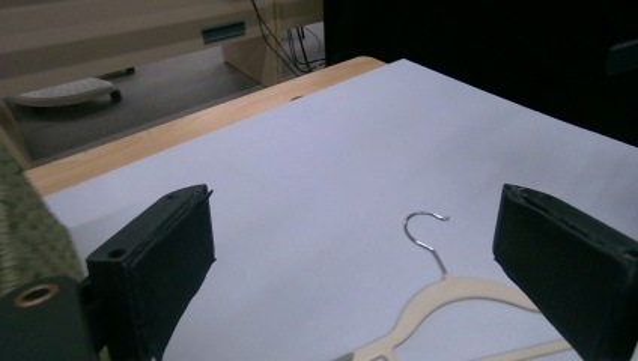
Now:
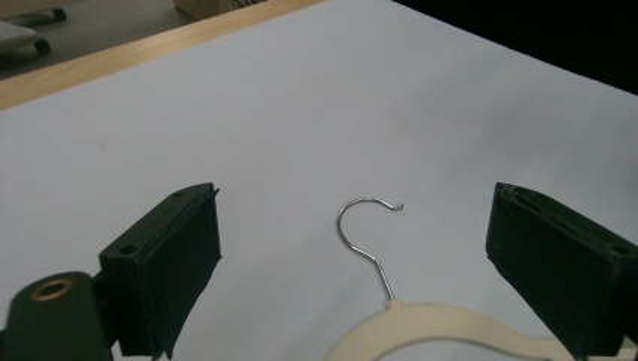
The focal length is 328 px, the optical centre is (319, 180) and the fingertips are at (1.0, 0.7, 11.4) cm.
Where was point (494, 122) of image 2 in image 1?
[511, 161]
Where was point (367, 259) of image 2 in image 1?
[427, 249]
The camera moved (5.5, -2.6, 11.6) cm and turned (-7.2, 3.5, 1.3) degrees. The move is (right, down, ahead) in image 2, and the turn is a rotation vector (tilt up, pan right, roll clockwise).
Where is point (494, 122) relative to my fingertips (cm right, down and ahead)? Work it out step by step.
In image 1: (511, 161)
Lens distortion: small
With the camera's turn undone = (511, 161) rotated by (7.2, -3.5, -1.3) degrees = (487, 116)
Shift in x = 487 - 494 = -7 px, too small to triangulate
Depth by eye ≈ 31.2 cm
Right of the camera ≈ 16.8 cm
Down from the camera ≈ -5.6 cm
Offset = (right, down, depth) - fingertips = (16.8, -5.6, 31.2) - (1.0, 0.7, 11.4) = (15.8, -6.3, 19.8) cm
Between the fingers? no
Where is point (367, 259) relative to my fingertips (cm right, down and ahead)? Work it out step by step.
In image 1: (427, 249)
Lens distortion: small
With the camera's turn undone = (427, 249) rotated by (7.2, -3.5, -1.3) degrees = (405, 204)
Shift in y = 204 - 259 = -55 px
Pixels from centre = 204 - 180 = 24 px
Depth = (focal length * move down - pixels from centre * move ahead) / shift = (328 * (-2.6) - 24 * 11.6) / (-55) = (-852.8 - 278.4) / (-55) = -1131.2 / (-55) = 20.6 cm
Right of the camera = (x - centre x) * depth / focal length = (367 - 319) * 20.6 / 328 = 3.0 cm
Down from the camera = (y - centre y) * depth / focal length = (259 - 180) * 20.6 / 328 = 5.0 cm
Offset = (right, down, depth) - fingertips = (3.0, 5.0, 20.6) - (1.0, 0.7, 11.4) = (2.0, 4.3, 9.2) cm
Between the fingers? no
